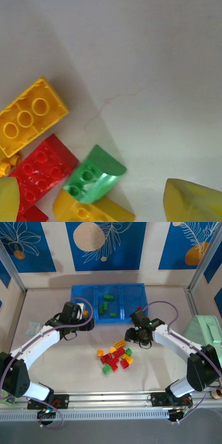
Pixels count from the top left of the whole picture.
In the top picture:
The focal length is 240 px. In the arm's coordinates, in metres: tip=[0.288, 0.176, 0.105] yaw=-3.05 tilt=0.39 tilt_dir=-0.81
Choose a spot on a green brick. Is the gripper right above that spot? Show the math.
Green brick: at (93, 179)
Spot straight below the gripper: (120, 129)
Gap right in the image ≈ -0.015 m
Gap up in the image ≈ -0.027 m
Image right, in the arm's axes = (cos(yaw), sin(yaw)) = (cos(-3.05), sin(-3.05)) = (-0.996, -0.091)
Image up, in the arm's axes = (-sin(yaw), cos(yaw)) = (0.091, -0.996)
Move = gap right × image right + gap up × image up = -0.015 × (-0.996, -0.091) + (-0.027) × (0.091, -0.996) = (0.012, 0.028) m
Target = tip + move = (0.288, 0.176) + (0.012, 0.028) = (0.300, 0.204) m
Length of the move = √(0.012² + 0.028²) = 0.030 m
Lined up (within 0.02 m)? 0.030 ≥ 0.02, so no
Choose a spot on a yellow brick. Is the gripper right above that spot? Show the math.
Yellow brick: at (26, 118)
Spot straight below the gripper: (120, 129)
Gap right in the image ≈ -0.067 m
Gap up in the image ≈ 0.010 m
Image right, in the arm's axes = (cos(yaw), sin(yaw)) = (cos(-3.05), sin(-3.05)) = (-0.996, -0.091)
Image up, in the arm's axes = (-sin(yaw), cos(yaw)) = (0.091, -0.996)
Move = gap right × image right + gap up × image up = -0.067 × (-0.996, -0.091) + 0.010 × (0.091, -0.996) = (0.068, -0.004) m
Target = tip + move = (0.288, 0.176) + (0.068, -0.004) = (0.356, 0.172) m
Length of the move = √(0.068² + (-0.004)²) = 0.068 m
Lined up (within 0.02 m)? 0.068 ≥ 0.02, so no
